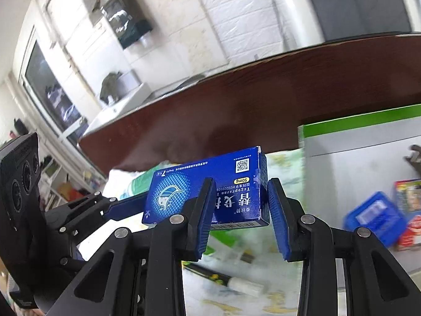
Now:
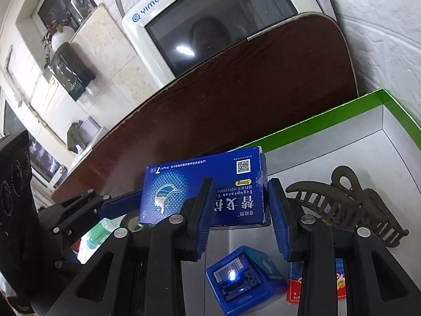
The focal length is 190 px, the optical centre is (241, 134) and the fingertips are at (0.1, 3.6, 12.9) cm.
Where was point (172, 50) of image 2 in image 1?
[326, 16]
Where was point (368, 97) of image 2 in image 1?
out of view
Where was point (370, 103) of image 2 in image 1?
out of view
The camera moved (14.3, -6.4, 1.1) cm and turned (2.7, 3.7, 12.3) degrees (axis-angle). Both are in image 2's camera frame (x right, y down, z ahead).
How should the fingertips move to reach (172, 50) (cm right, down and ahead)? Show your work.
In image 1: (326, 16)
Lens distortion: too large to triangulate
Depth by eye ≈ 19.6 cm
Right of the camera ≈ -8.0 cm
Down from the camera ≈ -9.8 cm
From the fingertips = (right, down, depth) − fingertips = (-8.0, -9.8, 19.6) − (0.1, 3.6, 12.9) = (-8.1, -13.4, 6.7) cm
Between the fingers? no
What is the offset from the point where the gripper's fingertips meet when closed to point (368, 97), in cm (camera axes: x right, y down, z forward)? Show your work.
In image 1: out of view, so can't triangulate
Depth by eye ≈ 16.8 cm
Right of the camera ≈ 13.7 cm
Down from the camera ≈ -4.0 cm
From the fingertips = (right, down, depth) − fingertips = (13.7, -4.0, 16.8) − (0.1, 3.6, 12.9) = (13.6, -7.6, 3.9) cm
Between the fingers? no
